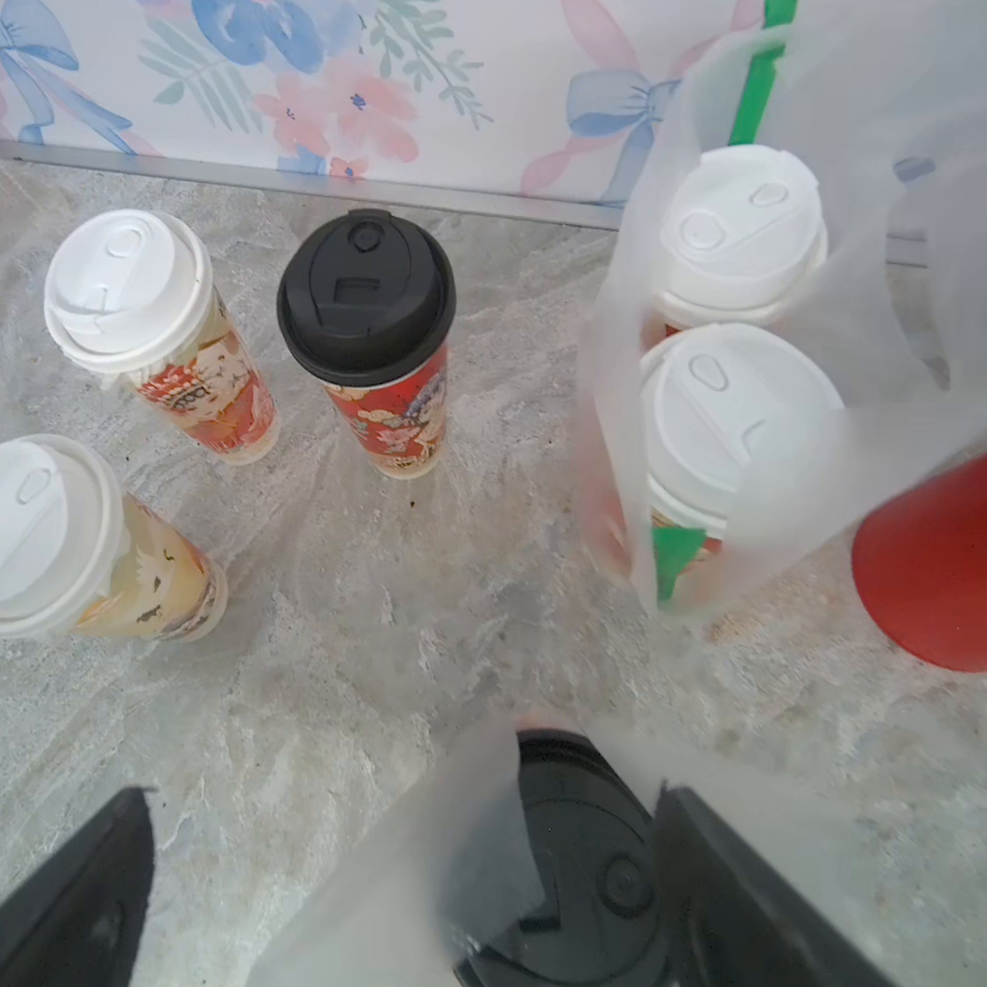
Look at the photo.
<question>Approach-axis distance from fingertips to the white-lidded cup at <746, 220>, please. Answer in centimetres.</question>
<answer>About 22.6 centimetres, forward only.</answer>
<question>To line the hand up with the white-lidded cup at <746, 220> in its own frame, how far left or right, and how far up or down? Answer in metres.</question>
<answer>Move the gripper 0.146 metres right and 0.066 metres up.</answer>
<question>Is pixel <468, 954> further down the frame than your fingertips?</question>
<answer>Yes.</answer>
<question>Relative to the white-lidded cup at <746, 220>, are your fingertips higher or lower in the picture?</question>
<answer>In the picture, the fingertips appear lower than the white-lidded cup at <746, 220>.</answer>
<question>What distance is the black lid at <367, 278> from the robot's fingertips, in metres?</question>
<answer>About 0.235 metres.</answer>
